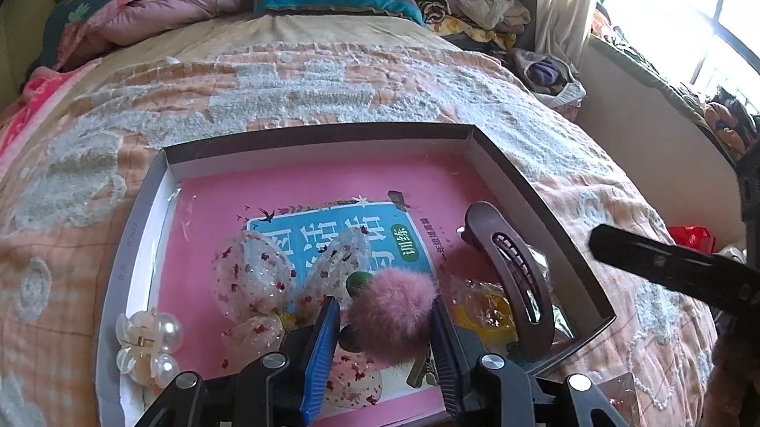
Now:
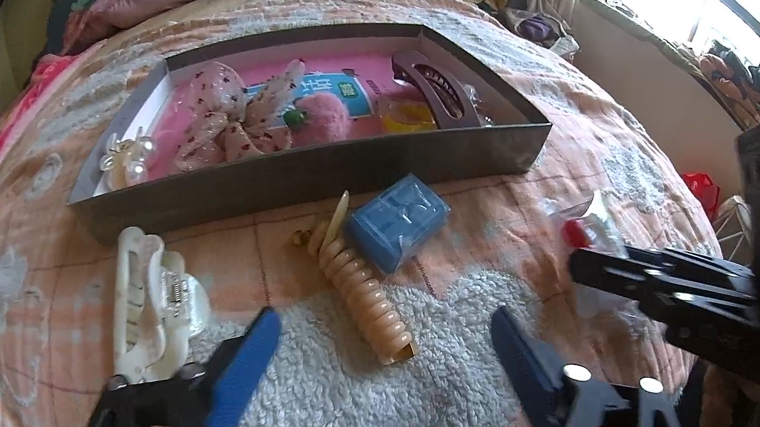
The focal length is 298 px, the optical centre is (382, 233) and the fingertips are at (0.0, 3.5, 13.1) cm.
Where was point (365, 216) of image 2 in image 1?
out of view
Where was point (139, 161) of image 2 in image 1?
[165, 353]
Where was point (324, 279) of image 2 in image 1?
out of view
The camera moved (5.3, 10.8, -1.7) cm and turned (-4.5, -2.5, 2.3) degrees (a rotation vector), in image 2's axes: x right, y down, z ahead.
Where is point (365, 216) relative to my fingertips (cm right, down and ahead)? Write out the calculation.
Match in image 1: out of view, so can't triangulate
Depth ≈ 12.9 cm
Right of the camera = (x − centre x) × depth ÷ focal length = (365 − 382) × 12.9 ÷ 298 = -0.7 cm
Down from the camera = (y − centre y) × depth ÷ focal length = (216 − 233) × 12.9 ÷ 298 = -0.7 cm
From the fingertips = (right, down, depth) − fingertips = (-0.7, -0.7, 12.9) − (0.0, 3.5, 13.1) = (-0.7, -4.2, -0.2) cm
Between the fingers? no
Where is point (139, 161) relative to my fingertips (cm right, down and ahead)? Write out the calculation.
Match in image 1: (165, 353)
Lens distortion: too large to triangulate
Depth ≈ 14.4 cm
Right of the camera ≈ -16.1 cm
Down from the camera ≈ -4.8 cm
From the fingertips = (right, down, depth) − fingertips = (-16.1, -4.8, 14.4) − (0.0, 3.5, 13.1) = (-16.1, -8.3, 1.3) cm
Between the fingers? no
